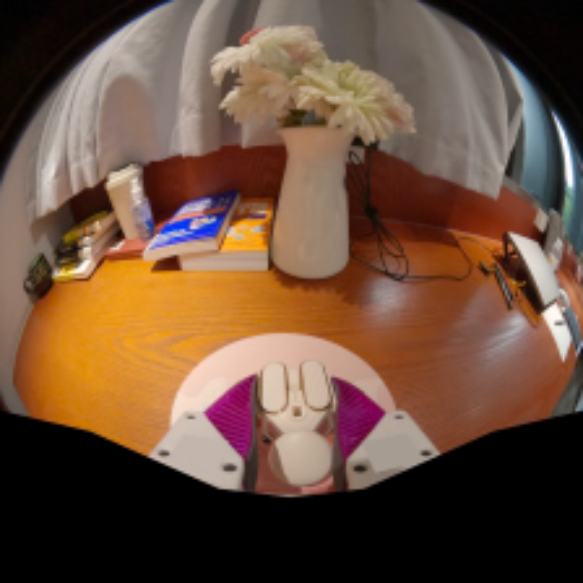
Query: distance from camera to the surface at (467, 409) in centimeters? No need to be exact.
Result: 20
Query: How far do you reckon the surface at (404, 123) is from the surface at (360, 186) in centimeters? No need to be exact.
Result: 31
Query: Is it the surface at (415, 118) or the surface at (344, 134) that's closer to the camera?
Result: surface at (344, 134)
